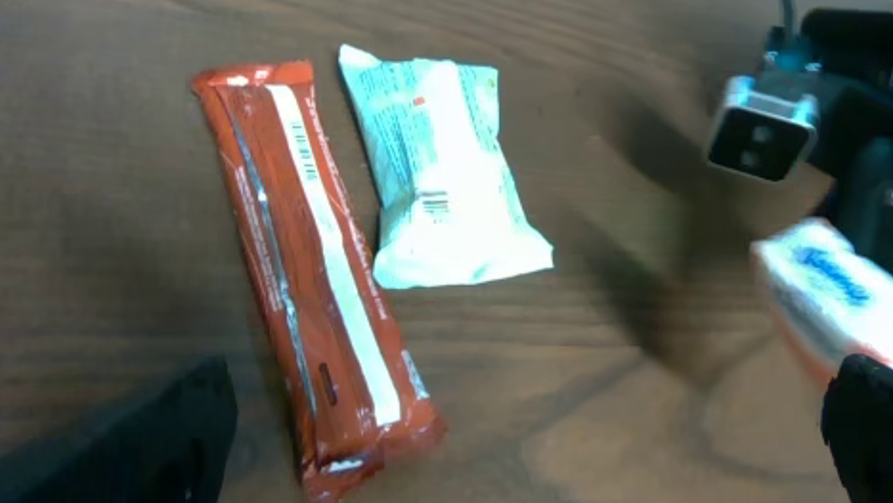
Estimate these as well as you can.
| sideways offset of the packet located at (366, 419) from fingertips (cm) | 5 to the left |
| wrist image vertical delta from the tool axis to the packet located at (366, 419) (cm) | 9 down |
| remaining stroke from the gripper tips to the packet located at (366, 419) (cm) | 8 |
